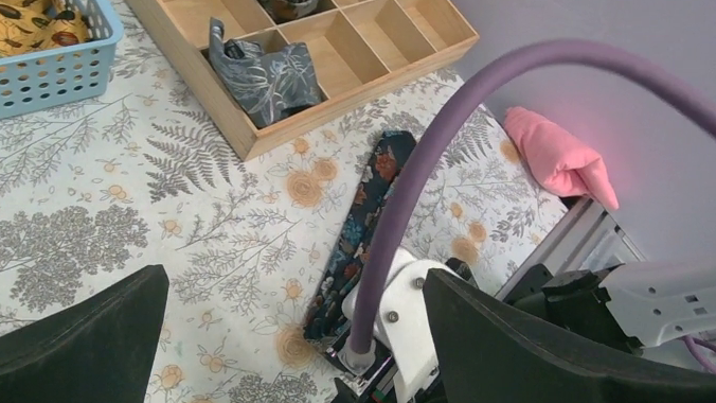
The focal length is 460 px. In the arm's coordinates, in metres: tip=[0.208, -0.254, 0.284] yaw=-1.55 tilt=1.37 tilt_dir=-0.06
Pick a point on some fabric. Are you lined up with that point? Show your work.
Fabric: pixel (269, 81)
Spot straight below the gripper: (170, 383)
Offset right in the picture: about 0.043 m
Offset up in the picture: about 0.265 m
Picture right, in the arm's axes = (cos(yaw), sin(yaw)) = (cos(-1.55), sin(-1.55)) = (0.021, -1.000)
Picture up, in the arm's axes = (-sin(yaw), cos(yaw)) = (1.000, 0.021)
Move = offset right * picture right + offset up * picture up = 0.043 * (0.021, -1.000) + 0.265 * (1.000, 0.021) = (0.266, -0.037) m
Goal = tip + move = (0.208, -0.254) + (0.266, -0.037) = (0.474, -0.291) m
Distance to move = sqrt(0.266^2 + (-0.037)^2) = 0.269 m
Lined up (within 0.02 m)? 0.269 >= 0.02, so no
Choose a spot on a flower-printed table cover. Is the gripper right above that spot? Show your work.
Flower-printed table cover: pixel (16, 210)
Spot straight below the gripper: (170, 383)
Offset right in the picture: about -0.146 m
Offset up in the picture: about 0.129 m
Picture right, in the arm's axes = (cos(yaw), sin(yaw)) = (cos(-1.55), sin(-1.55)) = (0.021, -1.000)
Picture up, in the arm's axes = (-sin(yaw), cos(yaw)) = (1.000, 0.021)
Move = offset right * picture right + offset up * picture up = -0.146 * (0.021, -1.000) + 0.129 * (1.000, 0.021) = (0.126, 0.149) m
Goal = tip + move = (0.208, -0.254) + (0.126, 0.149) = (0.334, -0.105) m
Distance to move = sqrt(0.126^2 + 0.149^2) = 0.195 m
Lined up (within 0.02 m)? 0.195 >= 0.02, so no
